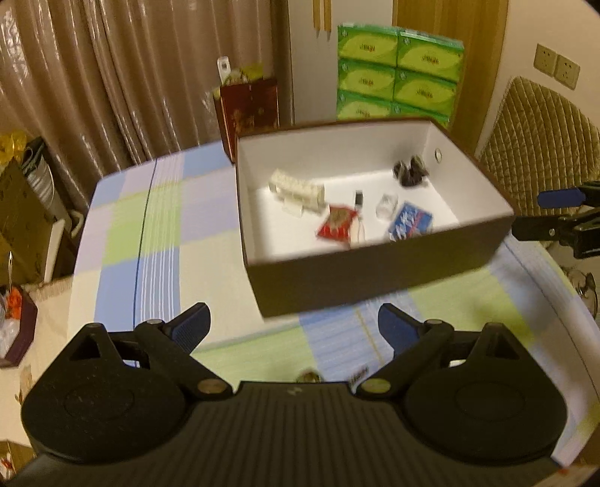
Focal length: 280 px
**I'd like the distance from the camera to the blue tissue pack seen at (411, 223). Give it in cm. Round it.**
38 cm

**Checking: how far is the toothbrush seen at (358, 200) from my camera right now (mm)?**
442 mm

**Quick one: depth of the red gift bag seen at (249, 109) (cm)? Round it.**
45 cm

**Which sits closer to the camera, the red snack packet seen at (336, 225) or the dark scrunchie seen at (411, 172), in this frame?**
the red snack packet

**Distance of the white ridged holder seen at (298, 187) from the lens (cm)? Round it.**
41 cm

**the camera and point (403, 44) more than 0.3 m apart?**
yes

